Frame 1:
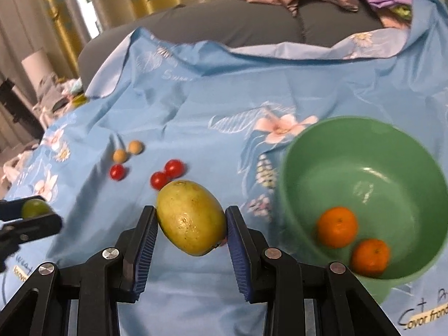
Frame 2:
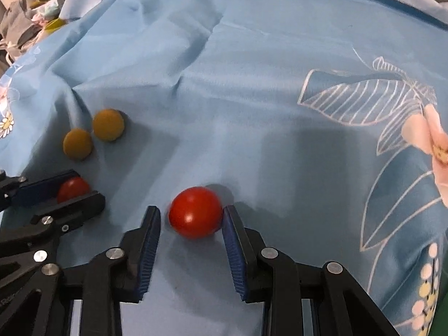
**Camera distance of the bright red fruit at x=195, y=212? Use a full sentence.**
Relative to the camera, the bright red fruit at x=195, y=212 sits at a depth of 10.5cm.

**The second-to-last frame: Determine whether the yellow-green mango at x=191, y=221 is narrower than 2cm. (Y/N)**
N

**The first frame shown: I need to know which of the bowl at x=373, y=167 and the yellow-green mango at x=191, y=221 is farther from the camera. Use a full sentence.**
Of the pair the bowl at x=373, y=167 and the yellow-green mango at x=191, y=221, the one farther out is the bowl.

